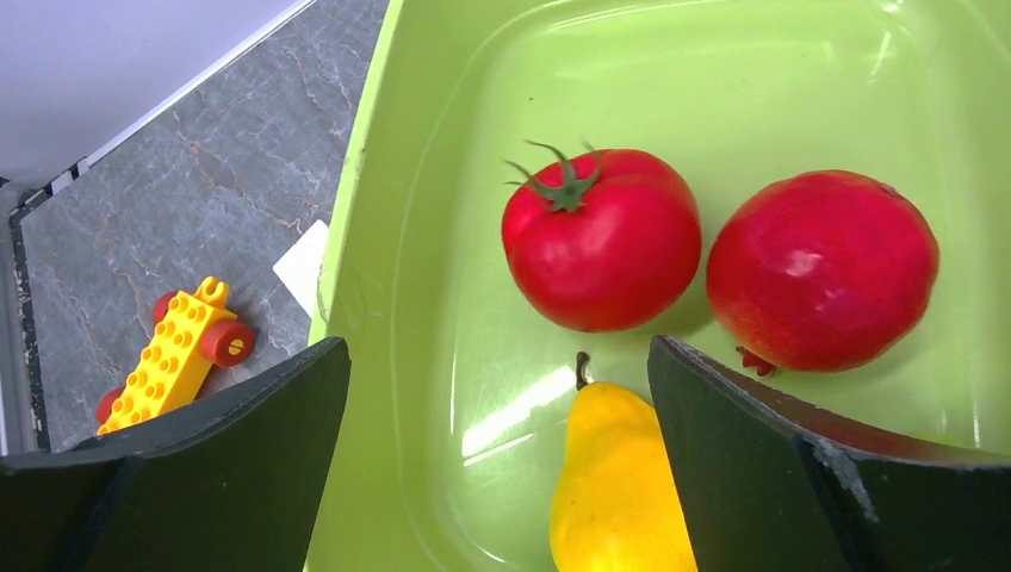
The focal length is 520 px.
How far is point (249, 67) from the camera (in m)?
0.385
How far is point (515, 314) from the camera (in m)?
0.268
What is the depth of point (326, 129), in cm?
34.5
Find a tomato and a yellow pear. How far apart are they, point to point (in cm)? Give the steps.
Tomato: at (603, 238), depth ≈ 18.7 cm
Yellow pear: at (620, 477), depth ≈ 17.8 cm
Offset across the image ≈ 8.4 cm
Depth offset = 18.7 - 17.8 = 0.9 cm
Distance = sqrt(offset across the image^2 + depth offset^2) = sqrt(8.4^2 + 0.9^2) = 8.4 cm
